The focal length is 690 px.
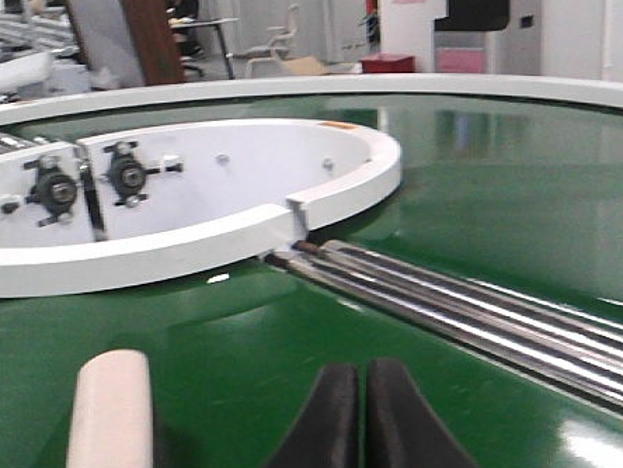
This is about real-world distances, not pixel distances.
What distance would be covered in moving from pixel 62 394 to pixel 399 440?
440mm

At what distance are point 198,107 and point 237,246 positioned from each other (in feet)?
3.323

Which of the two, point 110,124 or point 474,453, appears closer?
point 474,453

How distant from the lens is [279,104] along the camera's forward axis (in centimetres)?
157.6

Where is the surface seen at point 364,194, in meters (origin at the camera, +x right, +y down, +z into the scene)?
(0.058, -0.044, 0.762)

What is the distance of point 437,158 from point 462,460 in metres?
0.945

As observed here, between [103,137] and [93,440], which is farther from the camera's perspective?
[103,137]

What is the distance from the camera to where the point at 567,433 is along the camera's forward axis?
0.383 m

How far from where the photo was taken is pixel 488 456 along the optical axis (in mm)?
372

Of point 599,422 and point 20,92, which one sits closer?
point 599,422

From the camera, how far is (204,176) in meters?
1.167

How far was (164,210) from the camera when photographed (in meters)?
1.166

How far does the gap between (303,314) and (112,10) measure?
1.744 metres

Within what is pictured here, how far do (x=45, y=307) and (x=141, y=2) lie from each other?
1.576m

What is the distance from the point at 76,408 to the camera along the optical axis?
1.203 feet

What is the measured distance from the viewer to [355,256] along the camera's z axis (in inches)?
26.36

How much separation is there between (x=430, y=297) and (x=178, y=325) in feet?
0.670

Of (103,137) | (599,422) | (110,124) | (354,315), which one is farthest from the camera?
(110,124)

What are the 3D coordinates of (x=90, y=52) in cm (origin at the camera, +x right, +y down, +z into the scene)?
(-71.6, -59.1, 232.8)

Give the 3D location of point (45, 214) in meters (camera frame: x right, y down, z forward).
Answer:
(-0.387, -0.029, 1.048)

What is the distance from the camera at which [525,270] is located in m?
0.605

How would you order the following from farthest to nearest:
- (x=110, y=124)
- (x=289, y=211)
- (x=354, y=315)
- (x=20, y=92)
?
1. (x=20, y=92)
2. (x=110, y=124)
3. (x=289, y=211)
4. (x=354, y=315)

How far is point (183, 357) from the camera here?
510mm
